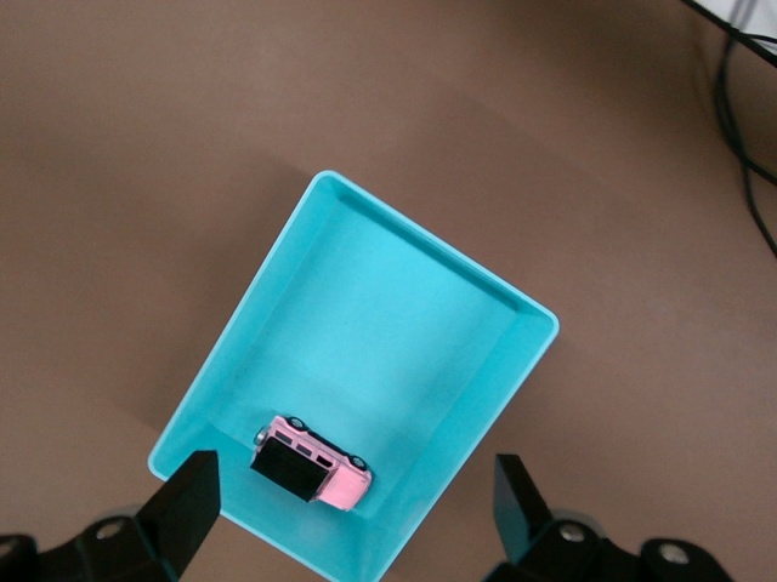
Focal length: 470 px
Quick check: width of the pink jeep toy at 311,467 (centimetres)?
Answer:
6.0 centimetres.
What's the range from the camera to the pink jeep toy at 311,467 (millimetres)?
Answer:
468 millimetres.
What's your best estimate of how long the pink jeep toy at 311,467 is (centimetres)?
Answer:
12.7 centimetres.
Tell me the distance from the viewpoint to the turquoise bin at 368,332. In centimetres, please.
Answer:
48.8 centimetres.
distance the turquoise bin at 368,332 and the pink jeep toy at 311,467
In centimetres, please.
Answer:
14.6 centimetres.
